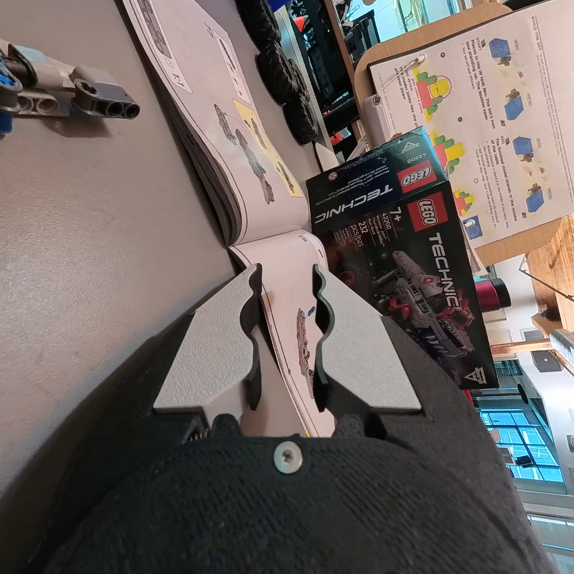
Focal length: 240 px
Next, the distance between the spot at pixel 180,548 and the spot at pixel 53,201. Measure in m. Round it.
0.10 metres
Compared with the spot at pixel 503,151, is the spot at pixel 180,548 closer to the camera?
Yep.
Taking the spot at pixel 53,201 as the reference, how far behind it is the spot at pixel 474,163 in depth in m? Round it.
0.26 metres.
How far apart, point to point, are the spot at pixel 303,293 and the spot at pixel 76,436 in m? Round it.
Close to 0.16 metres.
